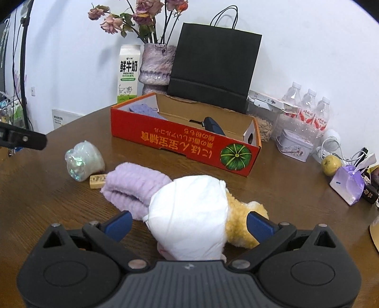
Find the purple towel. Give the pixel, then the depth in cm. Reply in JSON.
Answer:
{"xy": [132, 187], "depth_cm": 19.1}

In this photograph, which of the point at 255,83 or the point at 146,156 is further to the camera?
the point at 255,83

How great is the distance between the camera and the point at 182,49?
0.451 m

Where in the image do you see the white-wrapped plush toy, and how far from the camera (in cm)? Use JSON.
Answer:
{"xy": [190, 211], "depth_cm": 16.6}

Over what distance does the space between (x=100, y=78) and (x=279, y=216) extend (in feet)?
2.991

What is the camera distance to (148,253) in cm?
17.9

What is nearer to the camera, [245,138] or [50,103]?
[245,138]

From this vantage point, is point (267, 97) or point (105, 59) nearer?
point (267, 97)

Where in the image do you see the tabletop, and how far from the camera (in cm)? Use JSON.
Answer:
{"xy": [272, 196], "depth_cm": 30.3}

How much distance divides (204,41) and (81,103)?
0.780m

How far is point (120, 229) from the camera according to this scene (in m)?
0.106

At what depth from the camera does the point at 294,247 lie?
0.249 feet

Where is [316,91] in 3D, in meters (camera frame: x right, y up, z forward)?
(0.444, 0.279, 0.452)

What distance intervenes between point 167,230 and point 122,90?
0.540 m

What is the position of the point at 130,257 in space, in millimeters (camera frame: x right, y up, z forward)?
(-23, -33, 59)

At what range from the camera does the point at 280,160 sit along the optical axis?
0.440 meters

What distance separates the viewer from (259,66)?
49.1 cm

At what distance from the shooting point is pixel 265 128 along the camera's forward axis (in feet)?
1.631

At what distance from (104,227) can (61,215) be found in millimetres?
161

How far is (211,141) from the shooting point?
1.050ft
